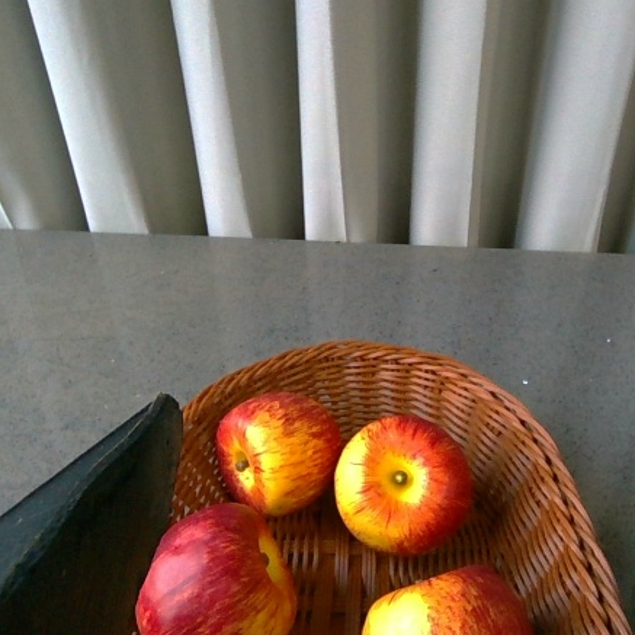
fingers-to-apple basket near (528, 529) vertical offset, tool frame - down by 19.1 cm
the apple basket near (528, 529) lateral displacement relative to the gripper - right by 8.1 cm
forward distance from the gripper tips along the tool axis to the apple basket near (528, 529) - 12.5 cm
